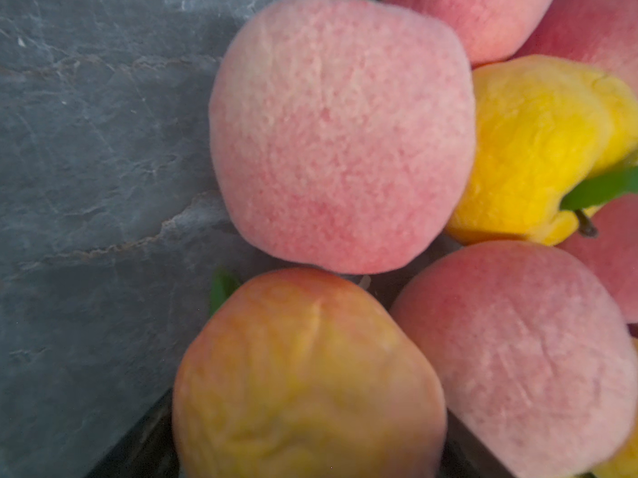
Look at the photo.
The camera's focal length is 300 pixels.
**Does the big pink peach have a width larger than 10 cm?
1) No 2) Yes**
1) No

**Give me the range from the camera to the big pink peach.
1) 6.5 cm 2) 11.0 cm 3) 18.5 cm**
1) 6.5 cm

